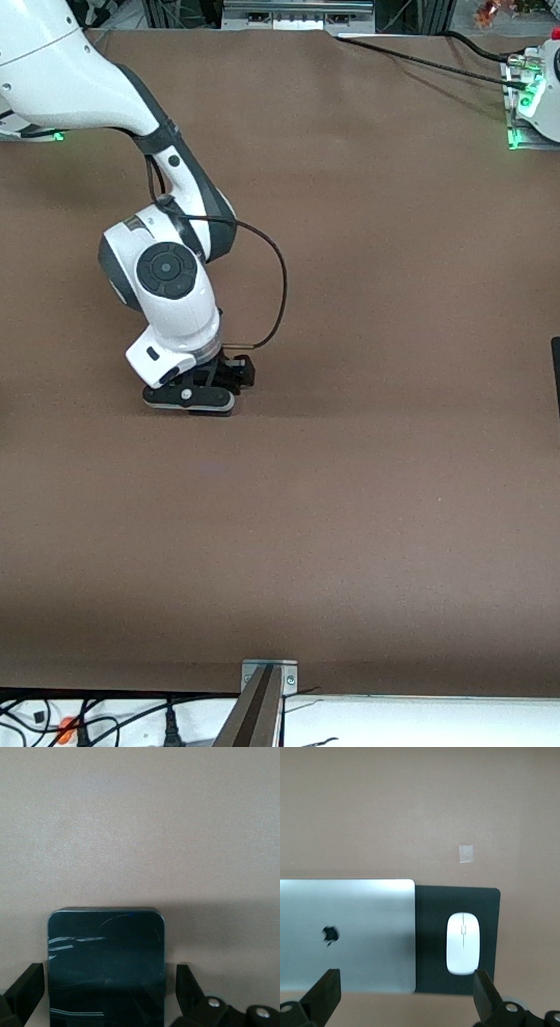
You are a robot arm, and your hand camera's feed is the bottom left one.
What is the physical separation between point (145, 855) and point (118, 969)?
7.5 centimetres

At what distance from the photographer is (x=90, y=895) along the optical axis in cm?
15.1

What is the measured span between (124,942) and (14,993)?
64 millimetres

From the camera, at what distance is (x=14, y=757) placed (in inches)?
5.80

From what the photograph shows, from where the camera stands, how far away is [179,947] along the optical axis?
0.153 metres

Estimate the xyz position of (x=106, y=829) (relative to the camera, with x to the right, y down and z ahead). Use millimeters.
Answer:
(-23, -39, 150)

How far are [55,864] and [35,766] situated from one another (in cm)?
6.8

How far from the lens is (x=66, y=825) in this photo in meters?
0.149

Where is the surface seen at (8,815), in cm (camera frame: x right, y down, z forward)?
(-9.0, -4.9, 14.8)

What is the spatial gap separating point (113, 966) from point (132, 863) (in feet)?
0.221

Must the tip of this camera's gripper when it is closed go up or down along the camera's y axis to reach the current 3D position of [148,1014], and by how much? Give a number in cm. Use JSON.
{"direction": "down", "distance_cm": 1.8}

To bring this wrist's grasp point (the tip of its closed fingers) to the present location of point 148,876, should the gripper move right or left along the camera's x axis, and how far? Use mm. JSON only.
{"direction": "right", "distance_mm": 26}

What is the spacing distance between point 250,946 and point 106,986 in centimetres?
9.8

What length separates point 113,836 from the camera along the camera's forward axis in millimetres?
150

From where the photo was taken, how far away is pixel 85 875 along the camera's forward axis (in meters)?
0.150

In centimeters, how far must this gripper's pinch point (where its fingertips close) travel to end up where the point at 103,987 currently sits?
2.4

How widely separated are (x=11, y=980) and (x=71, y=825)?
11.6cm

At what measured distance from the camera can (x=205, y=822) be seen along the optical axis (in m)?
0.151

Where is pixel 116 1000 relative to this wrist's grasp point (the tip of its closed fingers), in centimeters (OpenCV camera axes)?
(0.6, 1.0, -2.5)

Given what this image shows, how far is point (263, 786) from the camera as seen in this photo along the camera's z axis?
0.151 meters

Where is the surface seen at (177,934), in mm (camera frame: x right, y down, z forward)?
(25, 32, 153)

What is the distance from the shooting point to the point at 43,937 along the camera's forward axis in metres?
0.151
